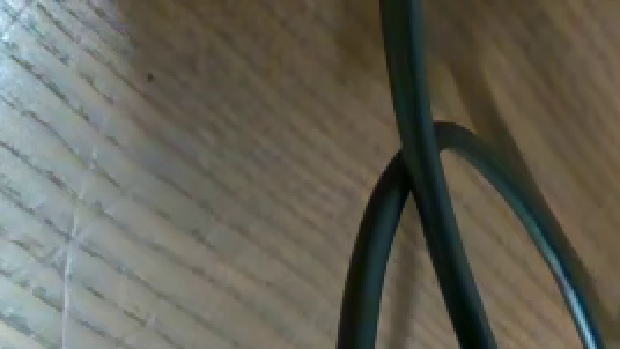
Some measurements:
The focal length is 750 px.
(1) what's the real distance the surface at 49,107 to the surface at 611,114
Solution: About 102 mm apart.
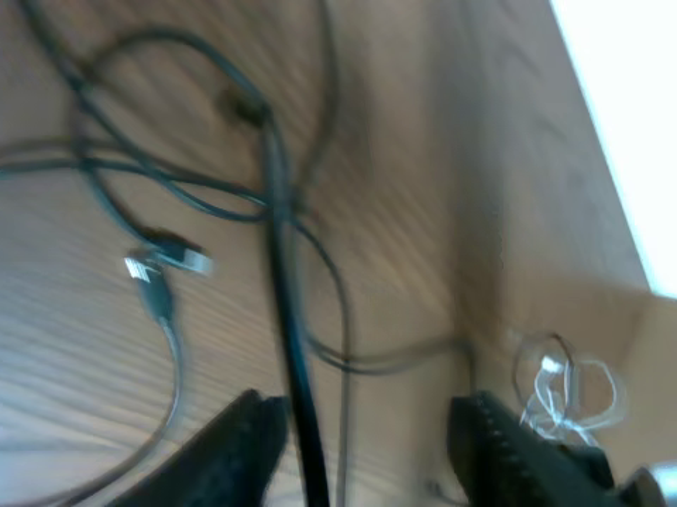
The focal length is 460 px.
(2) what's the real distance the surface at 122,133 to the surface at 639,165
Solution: About 679 mm apart.
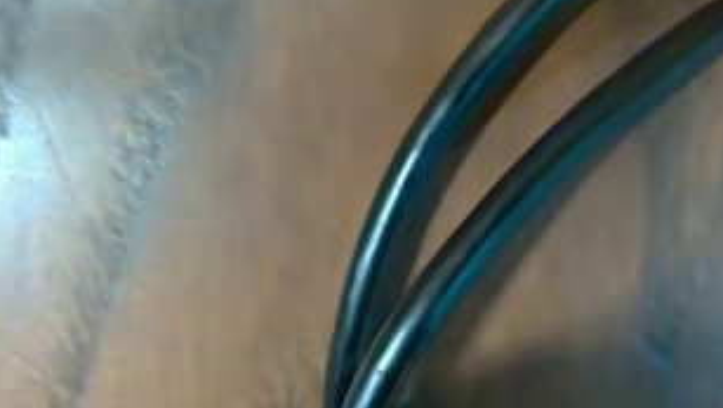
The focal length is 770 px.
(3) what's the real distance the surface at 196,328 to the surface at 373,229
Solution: About 25 mm apart.
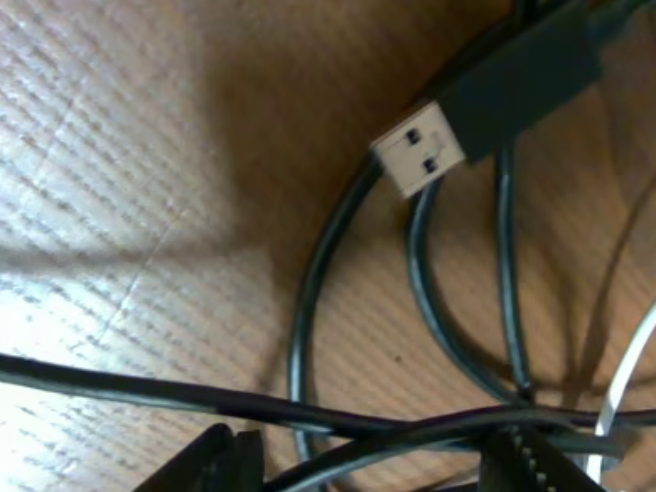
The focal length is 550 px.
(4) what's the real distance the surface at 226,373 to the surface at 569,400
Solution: About 97 mm apart.
